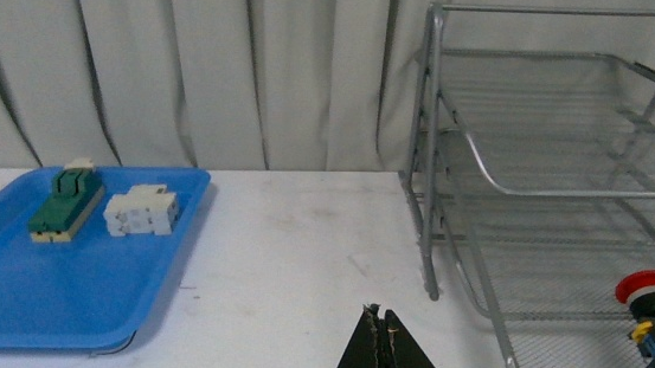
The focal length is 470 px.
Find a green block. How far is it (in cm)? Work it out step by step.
Location: (66, 204)
Edge pixels: (49, 195), (87, 218)
Apparent size = √((87 - 49)² + (218 - 195)²) = 44 px
Real size ≈ 5.7 cm
Distance = focal length × real size / apparent size = 470 × 5.7 / 44 = 60.9 cm
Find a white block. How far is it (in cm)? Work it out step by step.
Location: (141, 211)
Edge pixels: (104, 210), (178, 208)
Apparent size = √((178 - 104)² + (210 - 208)²) = 74 px
Real size ≈ 8.3 cm
Distance = focal length × real size / apparent size = 470 × 8.3 / 74 = 52.7 cm
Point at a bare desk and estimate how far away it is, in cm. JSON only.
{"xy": [295, 275], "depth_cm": 50.8}
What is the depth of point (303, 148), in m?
0.685
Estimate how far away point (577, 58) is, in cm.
59.7
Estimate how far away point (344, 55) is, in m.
0.593
